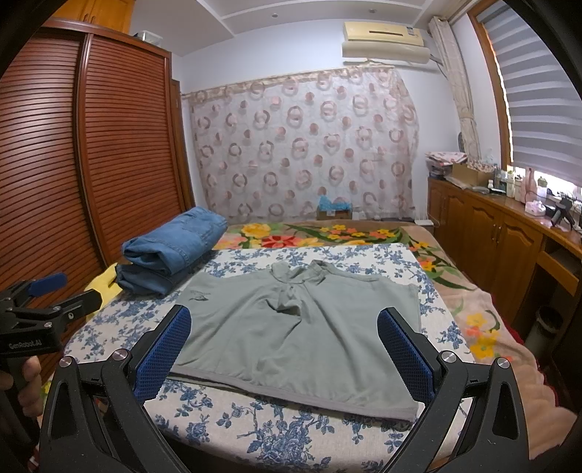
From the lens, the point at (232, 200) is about 2.3 meters away.
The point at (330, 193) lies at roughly 2.2 meters from the camera.
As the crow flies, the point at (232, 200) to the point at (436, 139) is 2.2 meters.
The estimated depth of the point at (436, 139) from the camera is 1.8 meters.
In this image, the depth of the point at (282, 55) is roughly 1.7 meters.
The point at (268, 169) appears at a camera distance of 2.2 meters.
